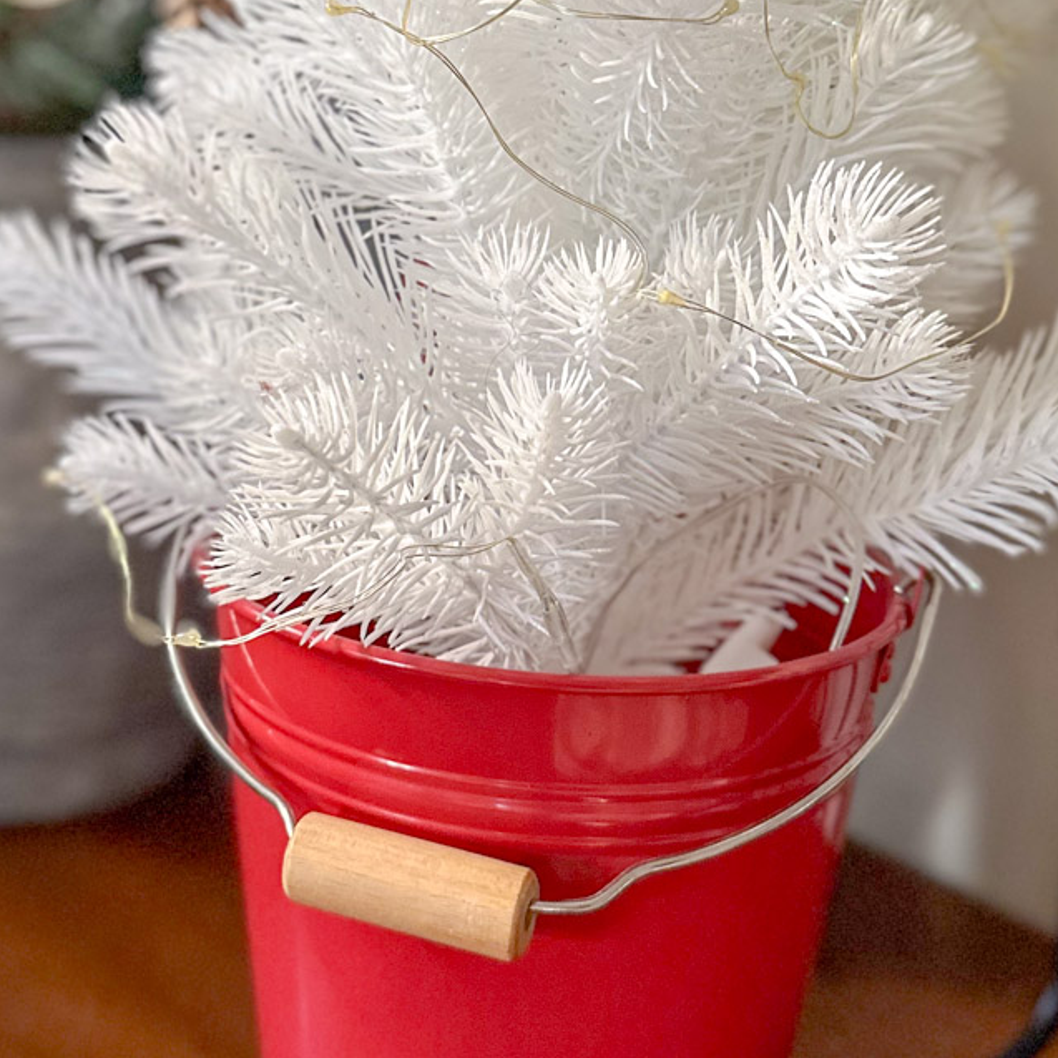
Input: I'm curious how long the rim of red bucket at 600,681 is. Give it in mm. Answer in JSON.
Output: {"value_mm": 155}
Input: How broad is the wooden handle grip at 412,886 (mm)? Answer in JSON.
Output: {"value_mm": 20}
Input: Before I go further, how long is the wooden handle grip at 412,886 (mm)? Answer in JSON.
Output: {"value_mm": 55}
